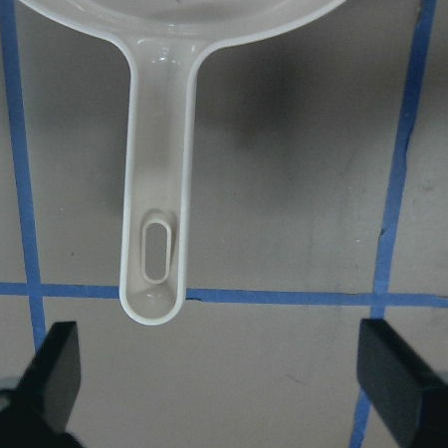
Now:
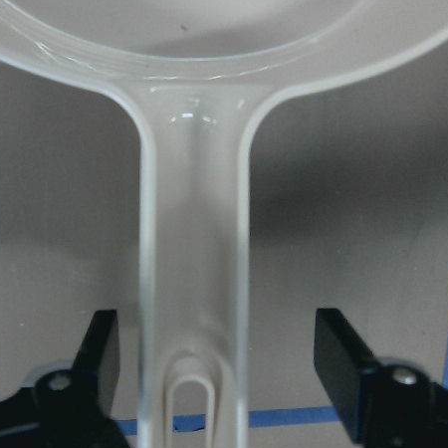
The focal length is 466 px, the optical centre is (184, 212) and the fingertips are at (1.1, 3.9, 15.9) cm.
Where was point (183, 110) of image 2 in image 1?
[160, 55]
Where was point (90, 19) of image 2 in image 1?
out of view
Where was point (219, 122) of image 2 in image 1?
[180, 64]
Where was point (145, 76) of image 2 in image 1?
[139, 31]
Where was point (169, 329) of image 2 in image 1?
[145, 193]
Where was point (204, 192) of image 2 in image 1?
[168, 108]
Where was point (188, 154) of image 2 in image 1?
[162, 84]
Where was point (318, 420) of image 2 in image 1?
[273, 302]
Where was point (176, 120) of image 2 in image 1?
[155, 62]
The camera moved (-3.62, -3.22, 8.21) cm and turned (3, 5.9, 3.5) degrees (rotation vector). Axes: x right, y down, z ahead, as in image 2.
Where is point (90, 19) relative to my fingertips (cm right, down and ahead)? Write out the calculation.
Same point in image 1: out of view, so can't triangulate
Depth ≈ 17.8 cm
Right of the camera = (x - centre x) * depth / focal length = (90 - 184) * 17.8 / 466 = -3.6 cm
Down from the camera = (y - centre y) * depth / focal length = (19 - 212) * 17.8 / 466 = -7.4 cm
From the fingertips = (right, down, depth) - fingertips = (-3.6, -7.4, 17.8) - (1.1, 3.9, 15.9) = (-4.7, -11.3, 1.9) cm
Between the fingers? no
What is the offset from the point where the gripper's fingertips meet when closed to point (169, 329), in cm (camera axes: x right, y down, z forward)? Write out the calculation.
Same point in image 1: (145, 193)
Lens distortion: small
With the camera's turn undone = (145, 193) rotated by (-3, -5.9, -3.5) degrees = (96, 221)
Shift in y = 221 - 329 = -108 px
Pixels from centre = 221 - 212 = 9 px
Depth = (focal length * move down - pixels from centre * move ahead) / shift = (466 * (-3.22) - 9 * 8.21) / (-108) = (-1500.52 - 73.89) / (-108) = -1574.41 / (-108) = 14.6 cm
Right of the camera = (x - centre x) * depth / focal length = (169 - 184) * 14.6 / 466 = -0.5 cm
Down from the camera = (y - centre y) * depth / focal length = (329 - 212) * 14.6 / 466 = 3.7 cm
From the fingertips = (right, down, depth) - fingertips = (-0.5, 3.7, 14.6) - (1.1, 3.9, 15.9) = (-1.6, -0.2, -1.3) cm
Between the fingers? yes
